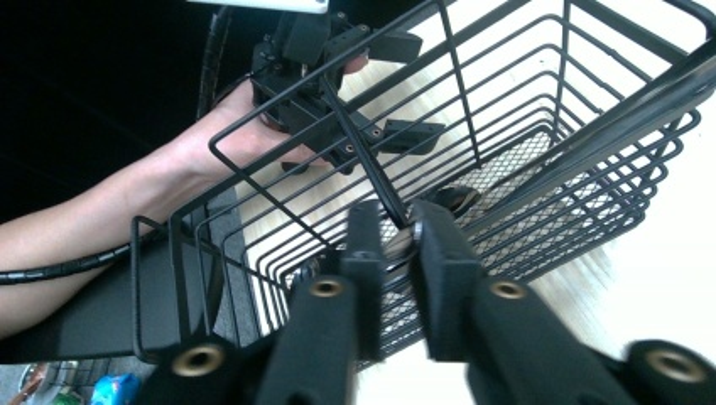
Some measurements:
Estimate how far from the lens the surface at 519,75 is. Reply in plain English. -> Depth: 29.5 cm.
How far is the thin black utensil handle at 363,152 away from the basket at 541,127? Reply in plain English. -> Roughly 14.2 cm.
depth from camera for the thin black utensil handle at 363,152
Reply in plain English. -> The thin black utensil handle at 363,152 sits about 14.7 cm away.
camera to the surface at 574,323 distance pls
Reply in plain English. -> 20.5 cm.
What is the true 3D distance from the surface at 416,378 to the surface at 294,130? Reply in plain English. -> Approximately 17.7 cm.
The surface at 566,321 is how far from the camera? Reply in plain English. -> Somewhere near 20.7 cm.
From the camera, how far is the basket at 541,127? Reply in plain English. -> 23.0 cm.
